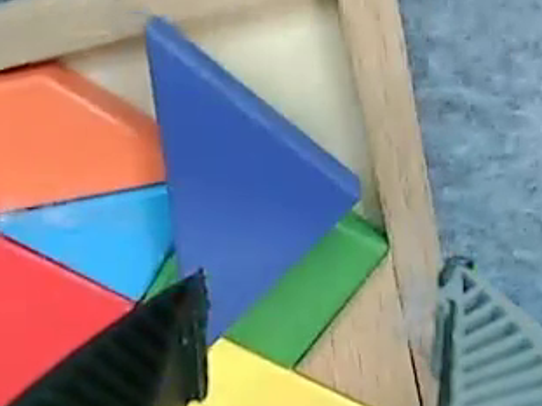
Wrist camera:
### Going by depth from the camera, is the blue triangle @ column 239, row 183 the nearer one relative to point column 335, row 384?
yes

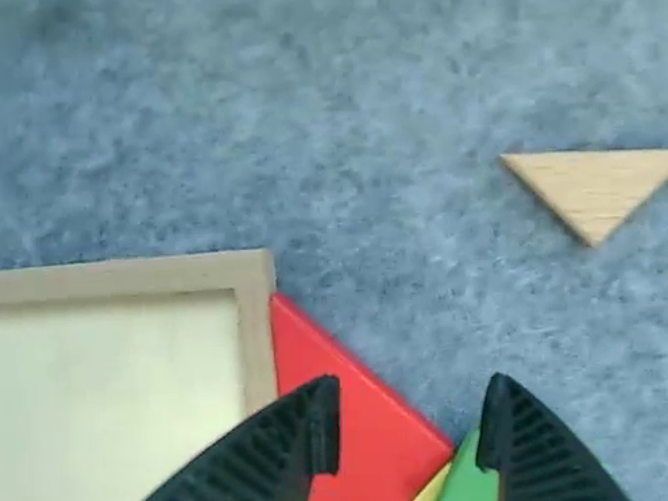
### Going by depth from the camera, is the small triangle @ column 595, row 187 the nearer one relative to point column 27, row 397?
yes

